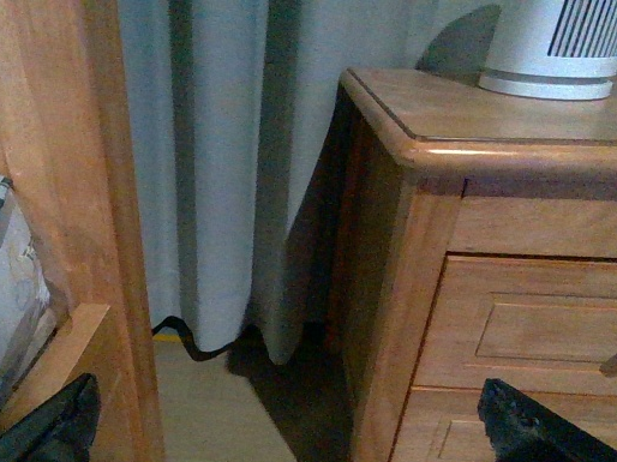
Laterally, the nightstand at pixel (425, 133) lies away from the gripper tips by 4.7 inches right.
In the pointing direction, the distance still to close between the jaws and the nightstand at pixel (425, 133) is 10.7 inches.
